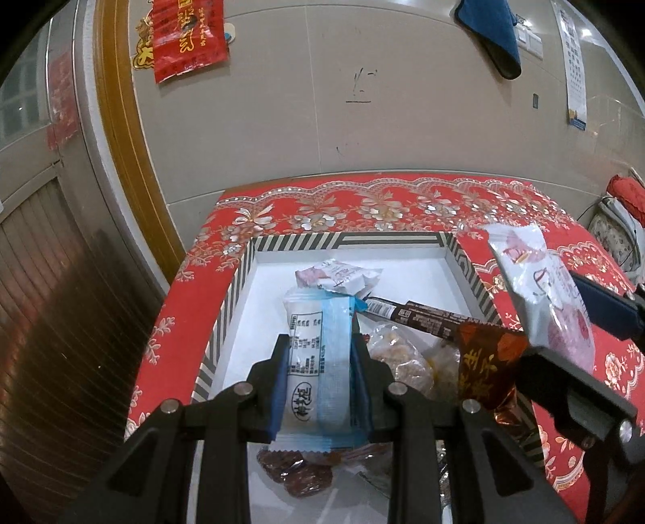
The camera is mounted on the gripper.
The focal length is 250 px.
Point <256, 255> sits 27.2 cm from the camera.
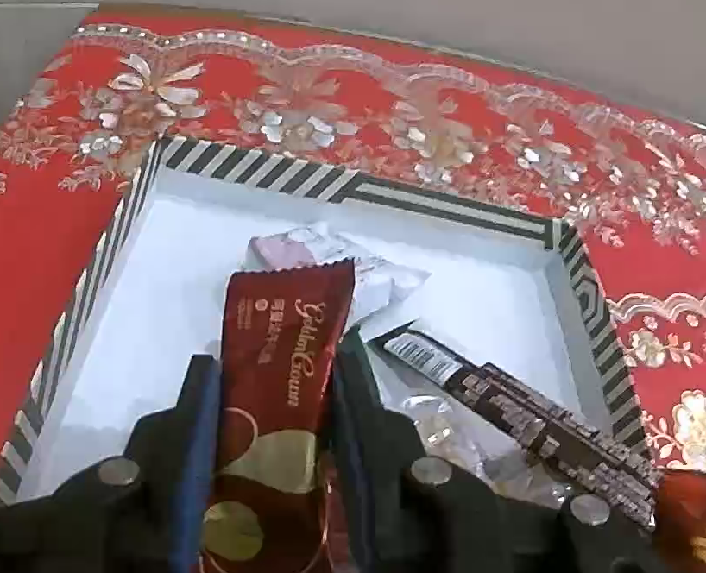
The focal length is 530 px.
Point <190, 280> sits 22.4 cm from the camera.
